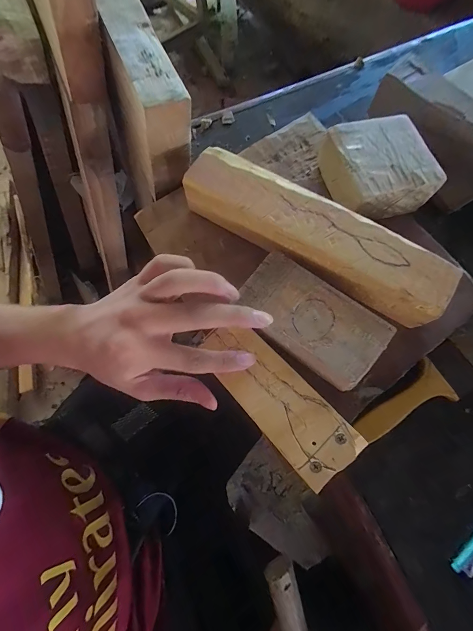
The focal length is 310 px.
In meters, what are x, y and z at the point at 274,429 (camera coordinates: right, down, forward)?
(0.028, 0.083, 0.225)

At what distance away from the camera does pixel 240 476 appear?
36.07 inches

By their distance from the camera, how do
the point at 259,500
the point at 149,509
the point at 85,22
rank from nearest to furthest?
1. the point at 85,22
2. the point at 149,509
3. the point at 259,500

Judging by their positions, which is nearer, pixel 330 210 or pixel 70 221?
pixel 330 210

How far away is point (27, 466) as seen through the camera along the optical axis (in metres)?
0.247

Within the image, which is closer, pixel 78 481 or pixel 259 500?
pixel 78 481

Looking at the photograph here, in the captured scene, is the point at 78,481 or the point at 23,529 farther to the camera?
the point at 78,481

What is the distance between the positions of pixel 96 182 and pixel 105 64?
0.133 m

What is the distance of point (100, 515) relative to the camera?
278mm

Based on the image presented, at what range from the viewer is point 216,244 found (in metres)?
0.289

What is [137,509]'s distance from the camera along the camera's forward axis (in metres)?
0.339

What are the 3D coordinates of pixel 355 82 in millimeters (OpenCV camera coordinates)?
(143, -278, 370)

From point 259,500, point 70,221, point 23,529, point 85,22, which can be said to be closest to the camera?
point 23,529

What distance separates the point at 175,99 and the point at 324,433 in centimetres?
26.7

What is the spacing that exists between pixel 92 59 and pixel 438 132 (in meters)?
0.327

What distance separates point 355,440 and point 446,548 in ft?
0.386

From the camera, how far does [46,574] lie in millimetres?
213

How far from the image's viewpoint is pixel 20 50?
0.304 m

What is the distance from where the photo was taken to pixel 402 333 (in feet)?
0.862

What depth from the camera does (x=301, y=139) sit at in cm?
31.5

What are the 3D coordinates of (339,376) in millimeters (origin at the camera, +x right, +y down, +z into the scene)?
(75, 44, 225)

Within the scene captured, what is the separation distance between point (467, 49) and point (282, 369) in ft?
1.506

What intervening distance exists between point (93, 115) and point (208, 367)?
0.288 meters
